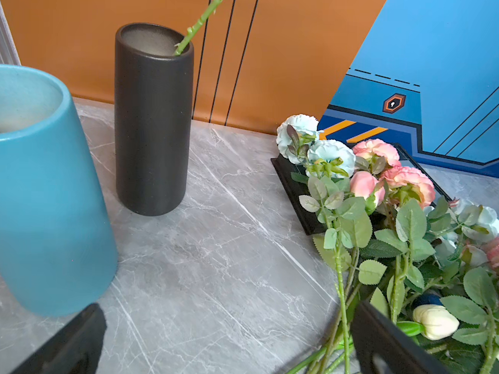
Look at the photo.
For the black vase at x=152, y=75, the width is 3.0 in.
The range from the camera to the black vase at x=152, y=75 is 8.9 in.
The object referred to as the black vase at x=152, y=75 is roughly 8.5 in long.
